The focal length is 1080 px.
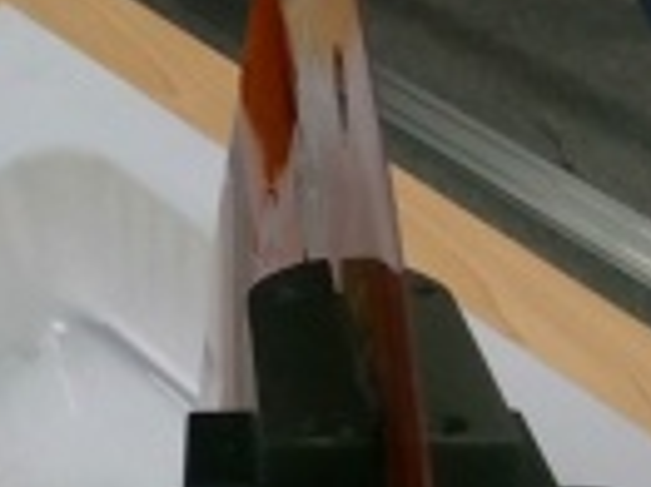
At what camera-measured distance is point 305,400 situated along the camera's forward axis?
8.6 centimetres

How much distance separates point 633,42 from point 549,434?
52.68 inches

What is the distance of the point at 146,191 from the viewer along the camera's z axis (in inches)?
15.28

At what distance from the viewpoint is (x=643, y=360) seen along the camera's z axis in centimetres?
48.7

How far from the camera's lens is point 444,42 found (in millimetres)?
1642

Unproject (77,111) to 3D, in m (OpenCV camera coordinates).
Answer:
(-0.126, -0.067, 0.543)

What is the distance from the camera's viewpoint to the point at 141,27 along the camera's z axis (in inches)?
24.11

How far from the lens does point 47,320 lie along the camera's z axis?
1.452 ft

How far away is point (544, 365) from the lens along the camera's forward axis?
0.458 metres

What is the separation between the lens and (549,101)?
5.155ft

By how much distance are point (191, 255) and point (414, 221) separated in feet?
0.536

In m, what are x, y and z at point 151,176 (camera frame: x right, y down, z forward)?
(-0.084, -0.032, 0.518)

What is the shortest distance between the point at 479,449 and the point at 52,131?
0.482 metres

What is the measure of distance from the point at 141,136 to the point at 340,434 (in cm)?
46.7
